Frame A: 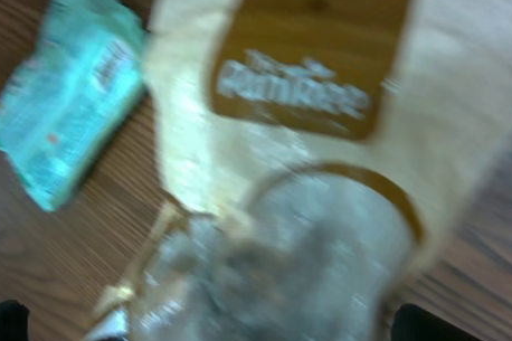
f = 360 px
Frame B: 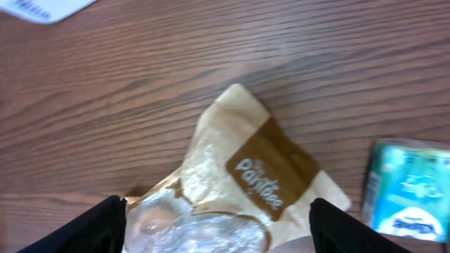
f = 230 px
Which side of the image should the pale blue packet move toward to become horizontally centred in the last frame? left
